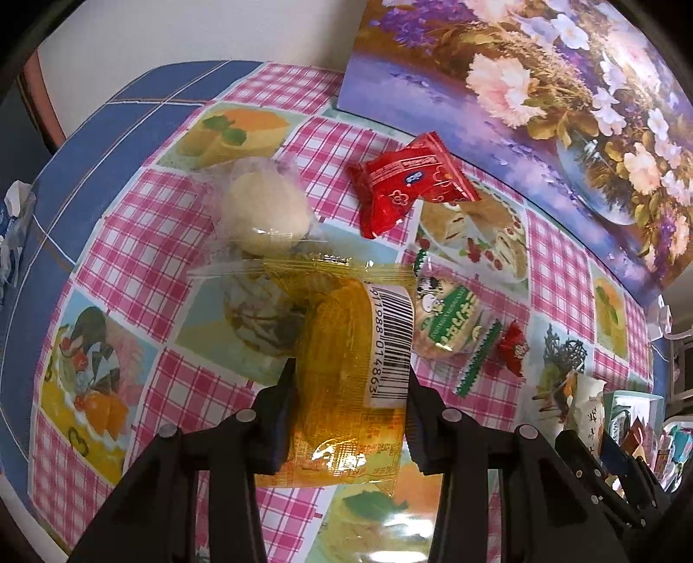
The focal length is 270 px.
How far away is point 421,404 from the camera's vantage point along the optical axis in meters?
0.084

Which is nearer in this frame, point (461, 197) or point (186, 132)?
point (461, 197)

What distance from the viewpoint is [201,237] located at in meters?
0.163

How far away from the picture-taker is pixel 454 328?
146mm

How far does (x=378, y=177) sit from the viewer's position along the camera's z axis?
6.19 inches

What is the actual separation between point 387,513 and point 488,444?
106mm

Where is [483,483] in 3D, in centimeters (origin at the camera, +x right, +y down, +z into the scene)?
(3.4, 4.6, 4.7)

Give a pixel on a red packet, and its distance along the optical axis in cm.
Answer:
[407, 186], 15.1 cm

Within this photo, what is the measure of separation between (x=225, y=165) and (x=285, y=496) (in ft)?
0.665

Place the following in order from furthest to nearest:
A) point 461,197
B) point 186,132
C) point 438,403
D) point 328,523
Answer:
point 186,132 > point 461,197 > point 328,523 > point 438,403

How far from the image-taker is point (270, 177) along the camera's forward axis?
141 millimetres

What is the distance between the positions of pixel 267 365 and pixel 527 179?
30.3 cm

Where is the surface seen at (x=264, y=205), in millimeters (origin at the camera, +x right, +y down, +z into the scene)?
(-44, -50, 135)

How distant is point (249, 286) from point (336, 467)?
116mm

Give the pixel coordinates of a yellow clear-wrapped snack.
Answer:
(347, 368)

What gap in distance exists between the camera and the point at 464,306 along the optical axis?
15.3cm

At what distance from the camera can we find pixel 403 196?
155mm

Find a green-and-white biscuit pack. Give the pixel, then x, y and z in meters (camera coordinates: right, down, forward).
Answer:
[451, 325], at (0.062, 0.016, 0.146)

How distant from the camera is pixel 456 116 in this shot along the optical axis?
0.199 metres

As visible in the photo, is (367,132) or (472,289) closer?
(472,289)
